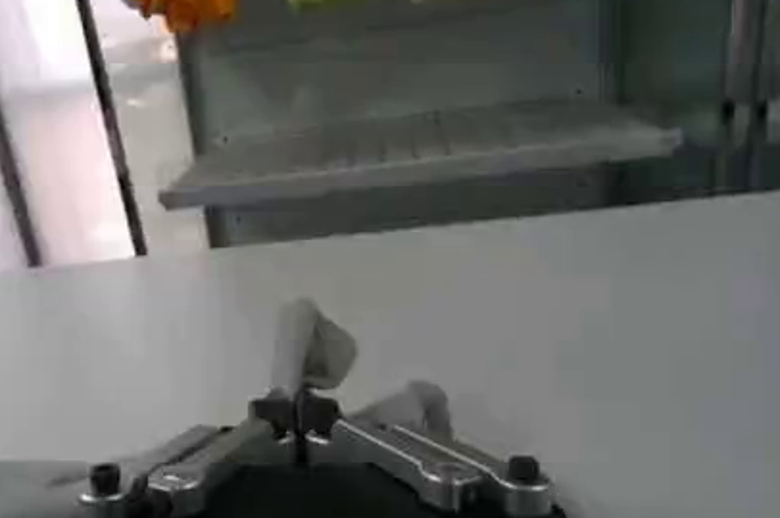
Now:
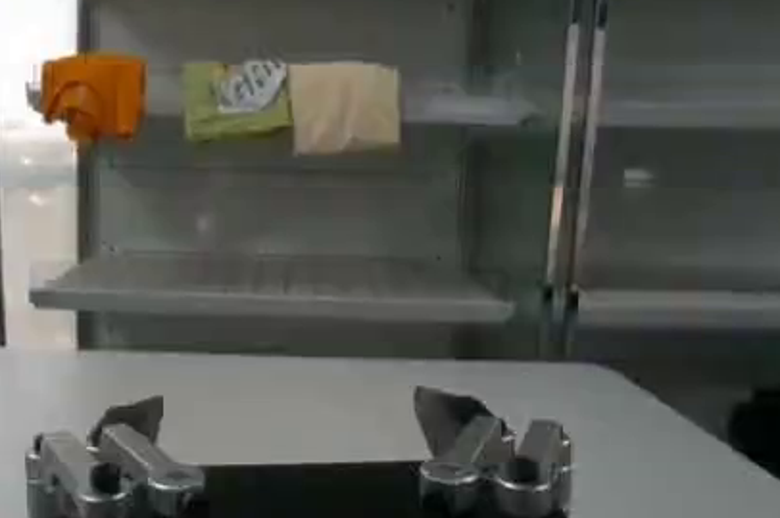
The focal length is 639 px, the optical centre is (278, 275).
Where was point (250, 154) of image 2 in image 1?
[355, 11]
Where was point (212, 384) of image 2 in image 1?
[376, 264]
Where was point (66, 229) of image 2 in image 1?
[178, 126]
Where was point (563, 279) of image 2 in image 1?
[747, 90]
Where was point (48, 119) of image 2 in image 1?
[145, 14]
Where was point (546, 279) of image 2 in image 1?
[724, 93]
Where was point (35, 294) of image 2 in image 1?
[163, 196]
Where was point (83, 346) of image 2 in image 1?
[214, 244]
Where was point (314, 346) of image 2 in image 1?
[448, 208]
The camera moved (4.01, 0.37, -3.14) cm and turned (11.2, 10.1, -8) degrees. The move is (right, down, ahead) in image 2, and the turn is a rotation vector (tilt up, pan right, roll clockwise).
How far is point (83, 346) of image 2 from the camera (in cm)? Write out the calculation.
Match in image 1: (214, 244)
Lens distortion: small
Corrected for the turn = (214, 244) rotated by (-11.2, -10.1, 8) degrees = (92, 353)
Shift in x = 92 - 83 = 9 px, too small to triangulate
Depth ≈ 156.9 cm
